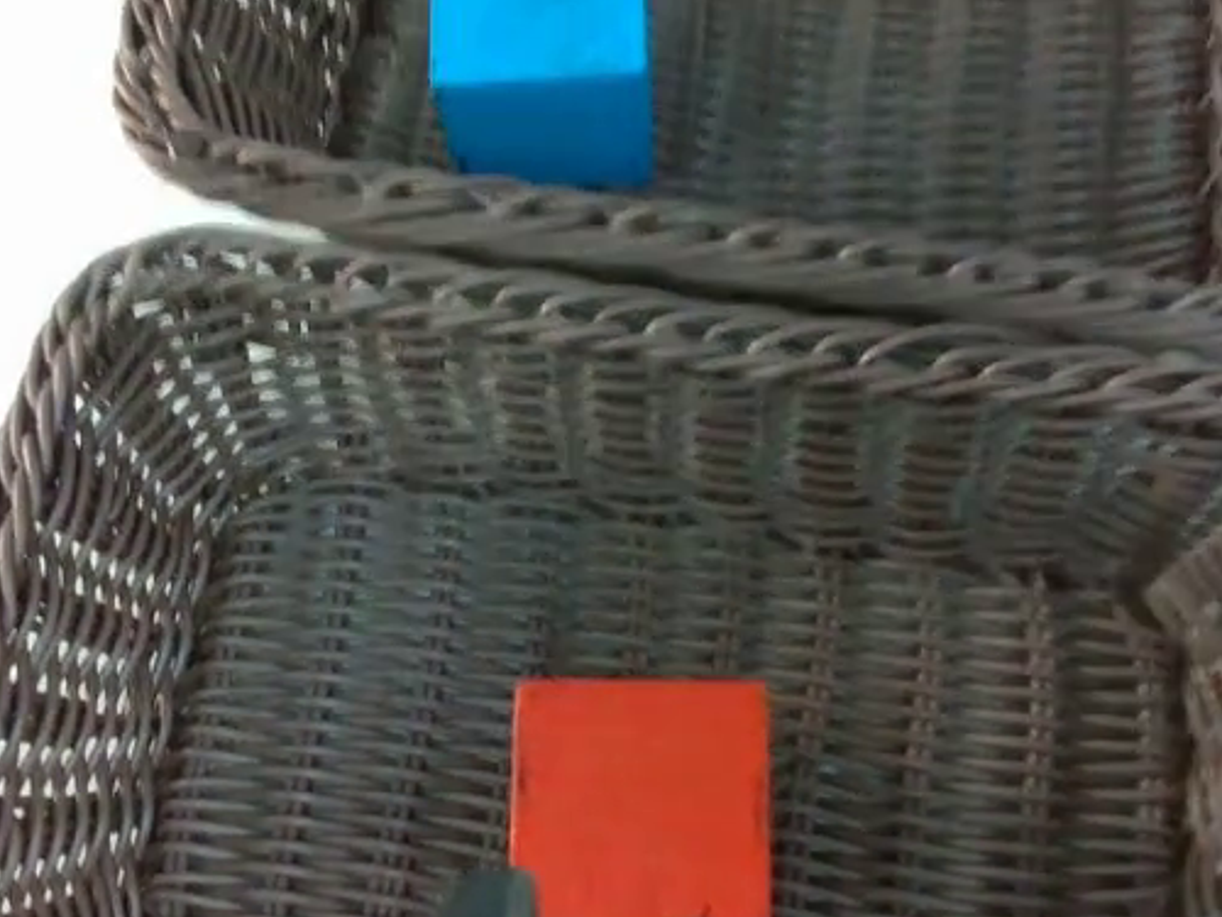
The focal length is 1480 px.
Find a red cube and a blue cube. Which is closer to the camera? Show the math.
Red cube: pixel (643, 808), depth: about 28.7 cm
Blue cube: pixel (541, 42), depth: about 33.7 cm
Compare the depths: 28.7 < 33.7
Closer to the camera: red cube
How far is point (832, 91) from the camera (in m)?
0.39
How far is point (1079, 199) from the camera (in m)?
0.37
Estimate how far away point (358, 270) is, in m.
0.33
